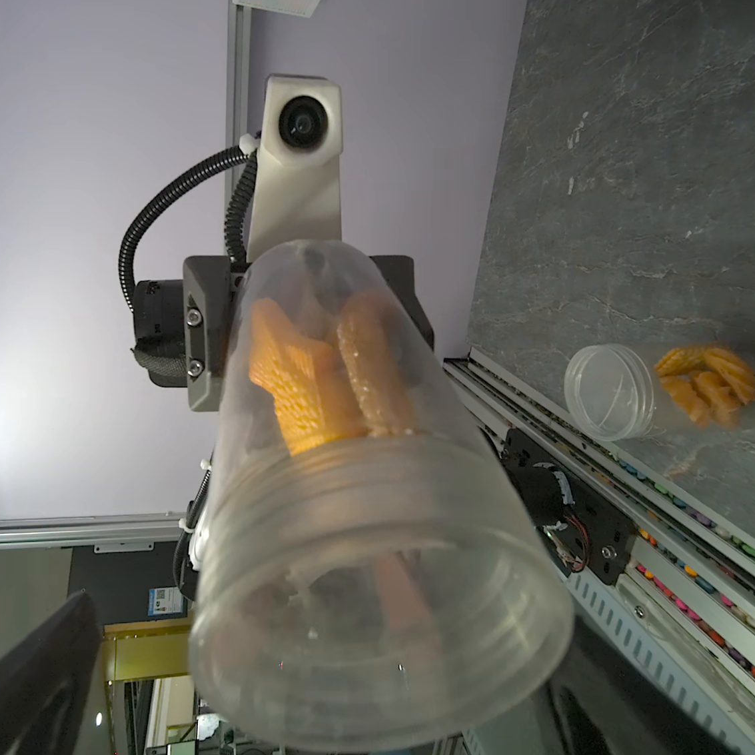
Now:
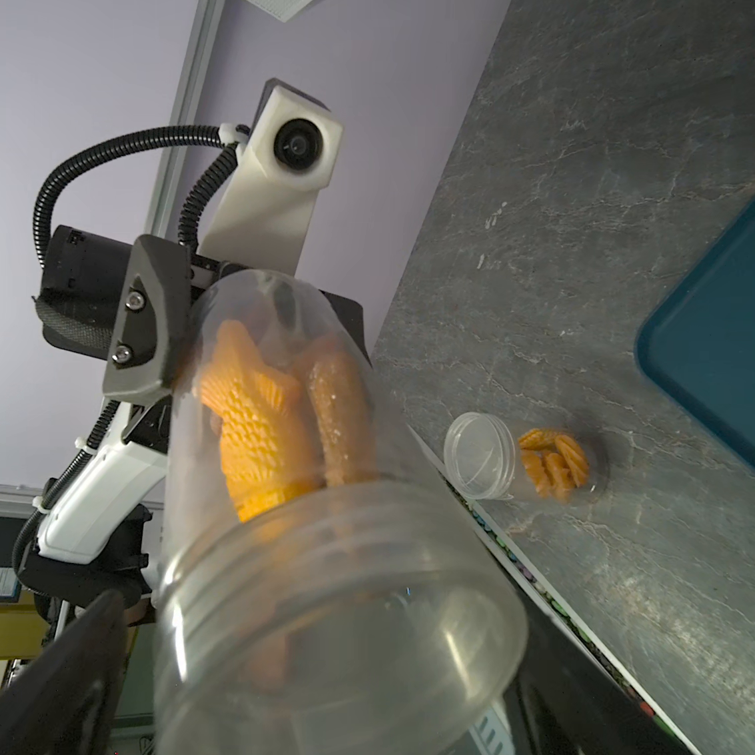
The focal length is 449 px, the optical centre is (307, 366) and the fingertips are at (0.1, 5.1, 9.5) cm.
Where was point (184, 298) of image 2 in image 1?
[223, 296]
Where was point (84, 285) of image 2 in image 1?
[168, 326]
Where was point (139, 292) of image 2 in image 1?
[194, 308]
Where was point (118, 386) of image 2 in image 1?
[196, 396]
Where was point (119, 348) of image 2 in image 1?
[192, 363]
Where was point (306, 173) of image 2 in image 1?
[317, 147]
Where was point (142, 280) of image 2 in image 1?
[192, 296]
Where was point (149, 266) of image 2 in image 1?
[194, 281]
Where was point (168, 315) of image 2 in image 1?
[208, 313]
